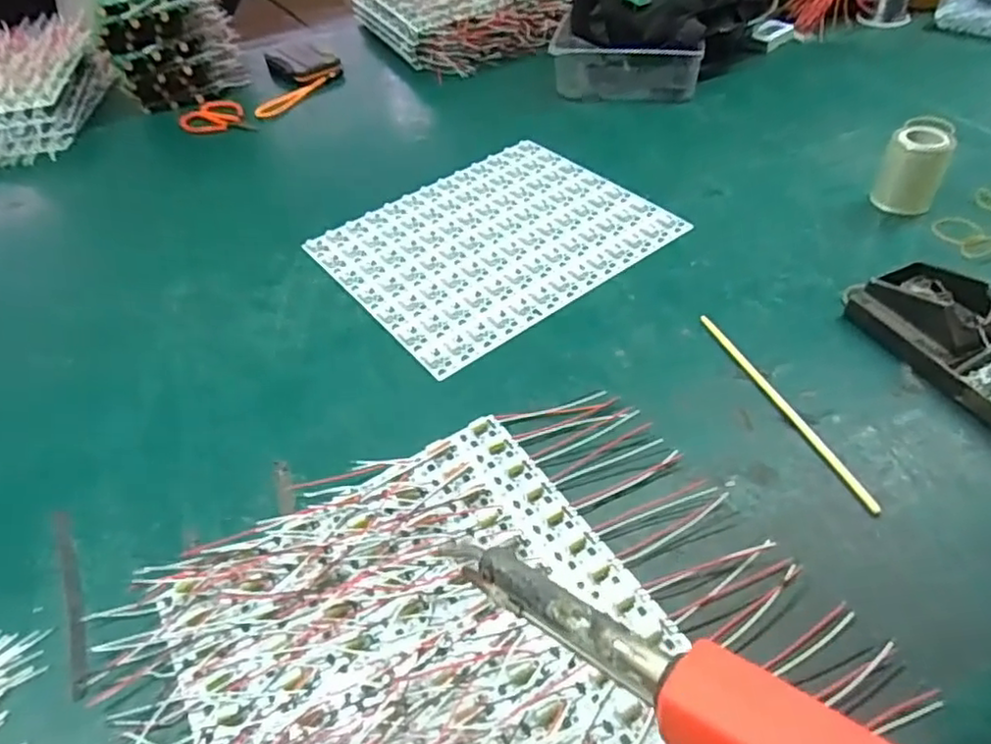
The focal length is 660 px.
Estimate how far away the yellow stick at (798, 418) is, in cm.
45.8
